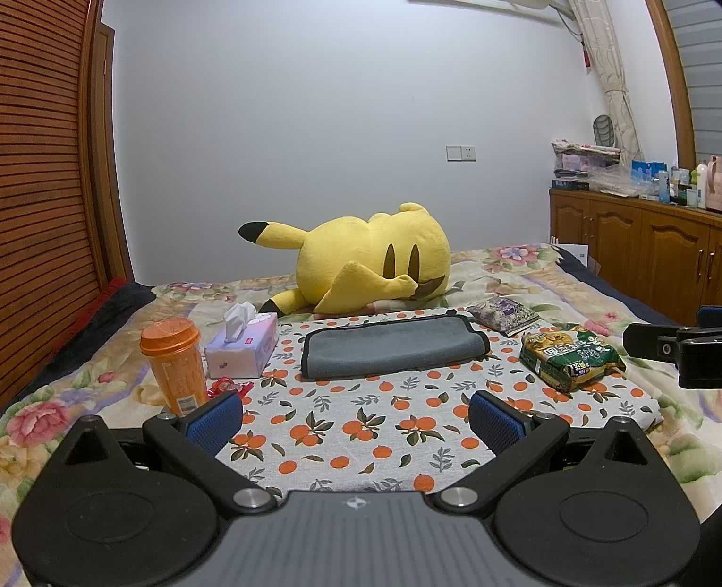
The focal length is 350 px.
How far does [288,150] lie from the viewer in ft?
5.758

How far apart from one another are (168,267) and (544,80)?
259.3cm

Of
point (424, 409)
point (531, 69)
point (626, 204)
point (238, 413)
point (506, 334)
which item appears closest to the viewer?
point (238, 413)

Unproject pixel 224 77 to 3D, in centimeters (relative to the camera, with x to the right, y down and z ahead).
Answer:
(-75.5, -121.9, 158.4)

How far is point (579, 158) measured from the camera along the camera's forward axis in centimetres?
159.8

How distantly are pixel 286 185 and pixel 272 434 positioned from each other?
64.08 inches

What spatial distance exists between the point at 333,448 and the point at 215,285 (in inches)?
35.23

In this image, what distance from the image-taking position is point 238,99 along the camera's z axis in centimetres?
163.7

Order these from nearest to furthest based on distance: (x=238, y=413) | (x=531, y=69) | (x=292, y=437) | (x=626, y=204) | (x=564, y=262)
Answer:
(x=238, y=413) → (x=292, y=437) → (x=564, y=262) → (x=626, y=204) → (x=531, y=69)

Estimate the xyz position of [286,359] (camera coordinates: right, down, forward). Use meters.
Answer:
(-0.130, 0.115, 0.598)

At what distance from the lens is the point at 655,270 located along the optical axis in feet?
3.679

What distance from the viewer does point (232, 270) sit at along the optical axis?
191.9cm

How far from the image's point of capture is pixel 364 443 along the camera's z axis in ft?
1.240

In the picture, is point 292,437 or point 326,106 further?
point 326,106

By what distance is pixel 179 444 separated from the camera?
7.3cm

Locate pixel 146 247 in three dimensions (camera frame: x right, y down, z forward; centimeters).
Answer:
(-128.9, -29.1, 182.0)

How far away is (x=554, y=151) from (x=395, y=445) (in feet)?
7.041

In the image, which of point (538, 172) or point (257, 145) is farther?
point (538, 172)

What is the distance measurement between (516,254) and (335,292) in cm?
74.9

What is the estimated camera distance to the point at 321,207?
6.114 feet

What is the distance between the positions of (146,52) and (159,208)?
1032 mm

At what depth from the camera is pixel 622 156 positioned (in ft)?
4.763

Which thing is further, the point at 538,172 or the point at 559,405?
the point at 538,172
